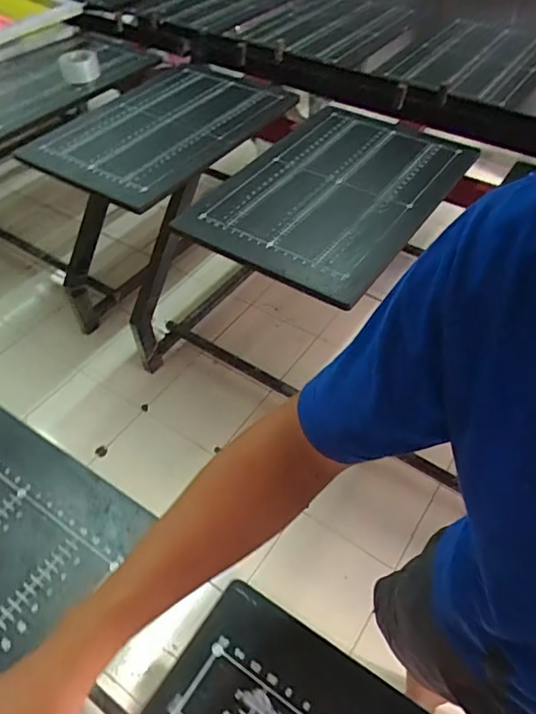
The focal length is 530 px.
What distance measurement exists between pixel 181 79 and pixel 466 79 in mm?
792

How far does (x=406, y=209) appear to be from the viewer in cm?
107.0

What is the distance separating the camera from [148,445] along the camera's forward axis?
1.76 metres

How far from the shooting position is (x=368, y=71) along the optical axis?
1.53m

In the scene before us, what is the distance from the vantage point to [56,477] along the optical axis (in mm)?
670

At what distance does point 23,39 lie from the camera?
5.448ft

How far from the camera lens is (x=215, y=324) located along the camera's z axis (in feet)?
6.88

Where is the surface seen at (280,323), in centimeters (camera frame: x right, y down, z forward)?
(4.9, -13.4, 213.5)

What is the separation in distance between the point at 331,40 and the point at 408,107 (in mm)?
517

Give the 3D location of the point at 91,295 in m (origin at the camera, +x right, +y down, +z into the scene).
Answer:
(-0.706, -0.247, 2.114)

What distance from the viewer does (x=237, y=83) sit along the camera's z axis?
1489mm

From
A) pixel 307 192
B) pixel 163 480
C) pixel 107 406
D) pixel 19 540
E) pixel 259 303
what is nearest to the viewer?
pixel 19 540

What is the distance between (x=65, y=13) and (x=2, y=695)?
6.728ft

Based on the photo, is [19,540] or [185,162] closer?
[19,540]

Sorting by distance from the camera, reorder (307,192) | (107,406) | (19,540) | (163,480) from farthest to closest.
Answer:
(107,406) → (163,480) → (307,192) → (19,540)

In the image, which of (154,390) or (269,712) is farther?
(154,390)

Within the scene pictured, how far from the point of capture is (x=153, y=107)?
4.483 ft

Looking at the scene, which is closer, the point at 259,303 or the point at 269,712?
the point at 269,712

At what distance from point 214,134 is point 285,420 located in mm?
1046

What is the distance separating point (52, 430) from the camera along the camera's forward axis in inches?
76.28

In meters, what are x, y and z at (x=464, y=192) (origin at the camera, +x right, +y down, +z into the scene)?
(0.473, -0.396, 1.272)

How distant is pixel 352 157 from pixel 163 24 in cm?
96.3

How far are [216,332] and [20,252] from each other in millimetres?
1132
